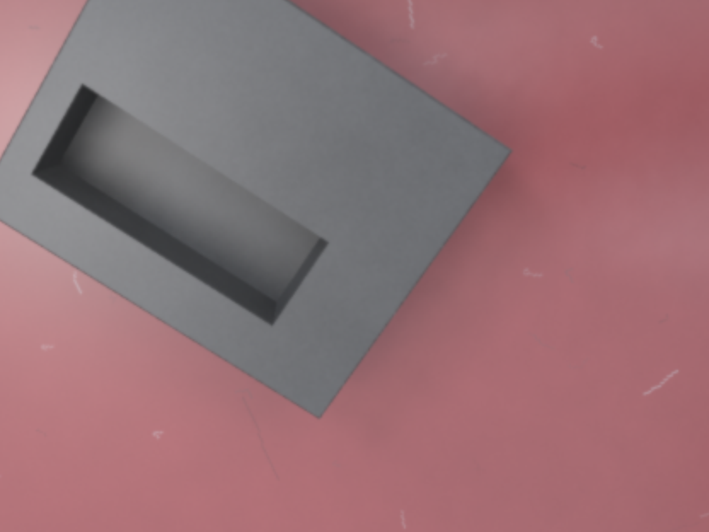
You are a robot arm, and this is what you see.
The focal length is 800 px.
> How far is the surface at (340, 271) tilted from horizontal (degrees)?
about 0 deg
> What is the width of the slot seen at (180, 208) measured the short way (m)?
about 0.019 m
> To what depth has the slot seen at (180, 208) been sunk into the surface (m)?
about 0.016 m
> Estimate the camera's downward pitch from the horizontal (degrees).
about 76 deg
